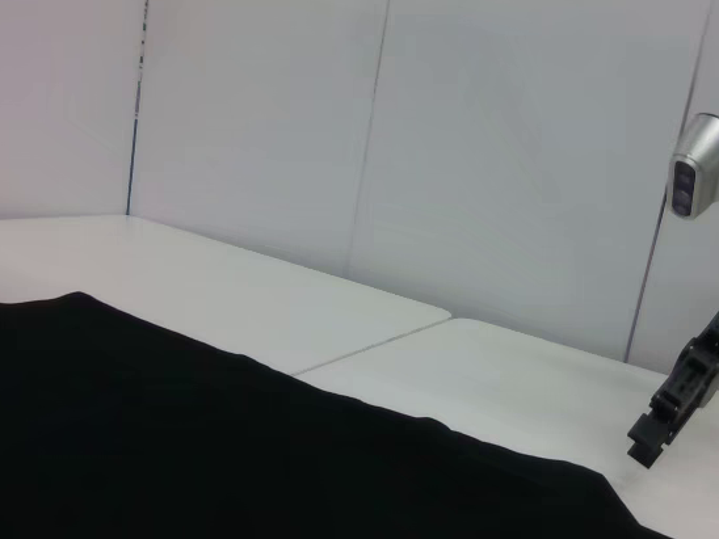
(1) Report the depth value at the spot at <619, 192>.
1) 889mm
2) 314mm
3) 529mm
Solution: 1)
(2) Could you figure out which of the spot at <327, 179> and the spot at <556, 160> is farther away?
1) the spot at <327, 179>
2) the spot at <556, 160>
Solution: 1)
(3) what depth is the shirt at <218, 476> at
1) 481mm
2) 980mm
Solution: 1)
